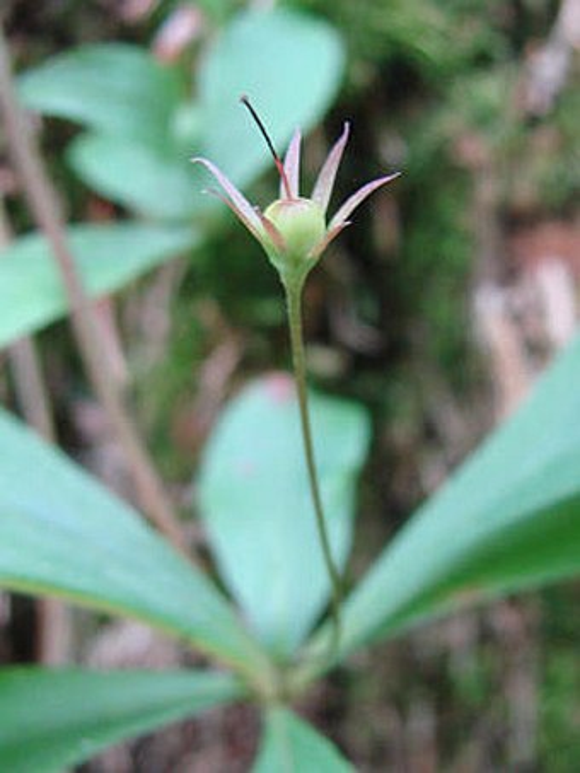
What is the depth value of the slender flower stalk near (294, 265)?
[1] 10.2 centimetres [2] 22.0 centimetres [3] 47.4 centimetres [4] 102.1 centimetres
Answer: [1] 10.2 centimetres
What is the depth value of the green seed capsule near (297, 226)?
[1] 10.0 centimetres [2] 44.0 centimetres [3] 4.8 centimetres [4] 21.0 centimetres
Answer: [1] 10.0 centimetres
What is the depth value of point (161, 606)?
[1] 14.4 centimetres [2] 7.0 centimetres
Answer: [1] 14.4 centimetres
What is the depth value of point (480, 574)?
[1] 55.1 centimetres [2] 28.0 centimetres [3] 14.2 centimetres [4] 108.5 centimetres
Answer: [3] 14.2 centimetres
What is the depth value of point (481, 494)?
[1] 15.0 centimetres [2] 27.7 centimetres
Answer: [1] 15.0 centimetres
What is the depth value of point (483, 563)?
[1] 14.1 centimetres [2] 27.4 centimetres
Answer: [1] 14.1 centimetres
